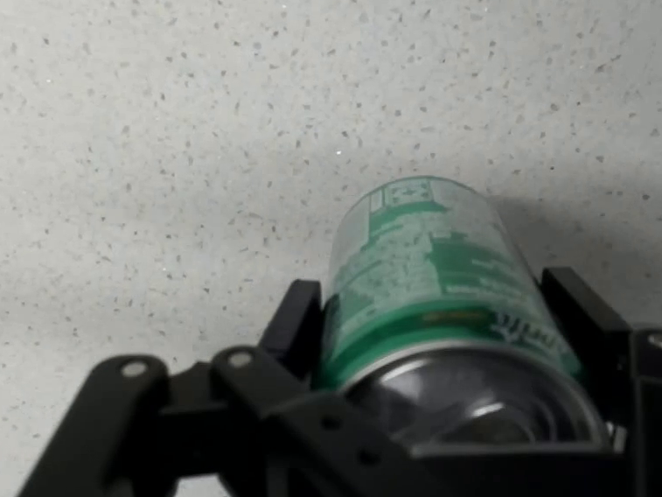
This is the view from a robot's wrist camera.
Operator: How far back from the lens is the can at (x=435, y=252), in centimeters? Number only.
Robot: 14.7
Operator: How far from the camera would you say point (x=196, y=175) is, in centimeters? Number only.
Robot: 26.4
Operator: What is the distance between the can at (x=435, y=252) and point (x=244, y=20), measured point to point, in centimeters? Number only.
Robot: 13.7
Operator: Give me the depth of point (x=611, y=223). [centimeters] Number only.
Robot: 26.1
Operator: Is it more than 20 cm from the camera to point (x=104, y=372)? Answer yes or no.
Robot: No
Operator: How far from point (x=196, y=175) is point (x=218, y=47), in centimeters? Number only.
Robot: 5.3
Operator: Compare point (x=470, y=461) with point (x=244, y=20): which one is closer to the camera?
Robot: point (x=470, y=461)
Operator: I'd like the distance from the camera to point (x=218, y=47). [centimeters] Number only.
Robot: 24.2
